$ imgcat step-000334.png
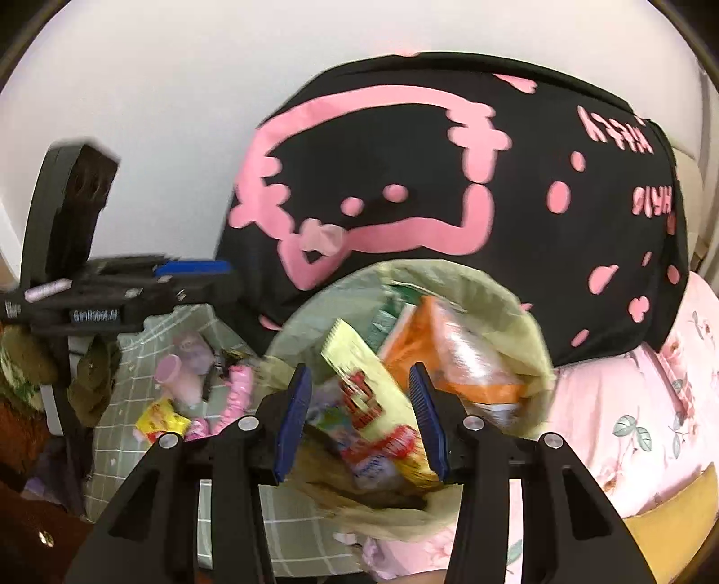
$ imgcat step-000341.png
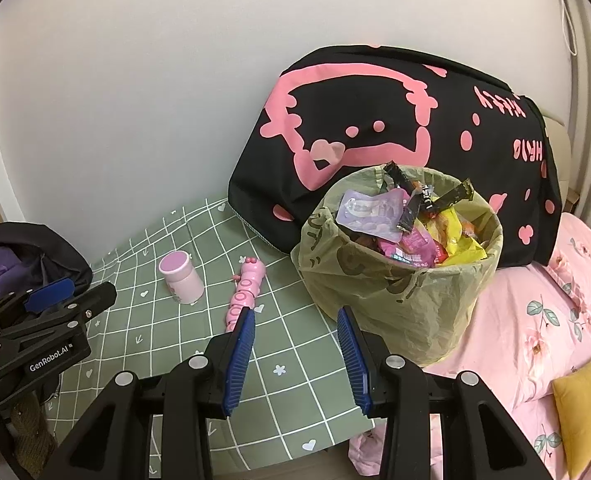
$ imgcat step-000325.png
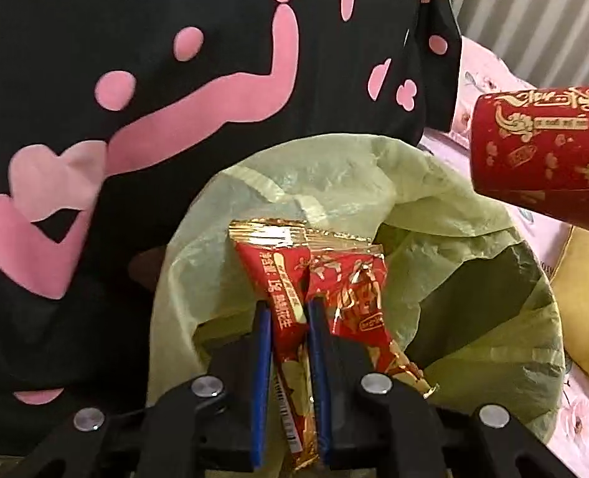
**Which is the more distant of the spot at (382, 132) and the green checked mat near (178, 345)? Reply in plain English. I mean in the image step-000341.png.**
The spot at (382, 132) is further away.

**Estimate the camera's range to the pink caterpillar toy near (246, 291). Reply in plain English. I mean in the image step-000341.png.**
About 345 mm.

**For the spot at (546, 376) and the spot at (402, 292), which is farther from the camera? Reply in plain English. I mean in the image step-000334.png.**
The spot at (402, 292), it's more distant.

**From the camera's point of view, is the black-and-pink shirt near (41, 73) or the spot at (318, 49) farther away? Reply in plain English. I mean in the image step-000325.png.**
The spot at (318, 49), by depth.

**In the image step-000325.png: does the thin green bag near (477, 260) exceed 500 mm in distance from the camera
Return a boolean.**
false

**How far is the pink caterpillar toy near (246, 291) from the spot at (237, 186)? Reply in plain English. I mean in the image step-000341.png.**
The distance is about 154 mm.

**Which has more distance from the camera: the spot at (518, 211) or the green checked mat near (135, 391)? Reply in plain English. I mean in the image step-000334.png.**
I think the green checked mat near (135, 391).

